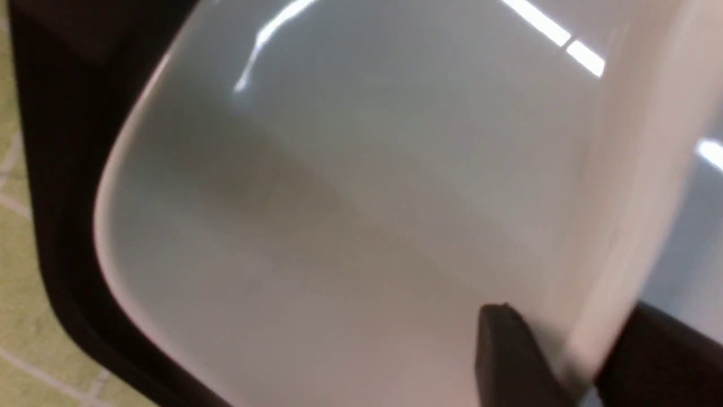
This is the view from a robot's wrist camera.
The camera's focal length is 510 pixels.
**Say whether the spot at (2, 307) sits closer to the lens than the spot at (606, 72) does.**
Nope

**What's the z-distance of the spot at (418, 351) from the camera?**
Close to 0.137 m.

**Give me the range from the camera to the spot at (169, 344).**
Depth: 0.137 m.

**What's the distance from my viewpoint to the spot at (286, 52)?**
Approximately 0.124 m.

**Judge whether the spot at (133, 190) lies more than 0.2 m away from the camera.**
Nope

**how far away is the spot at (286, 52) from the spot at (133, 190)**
0.052 m

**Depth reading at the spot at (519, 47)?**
It's about 0.124 m away.

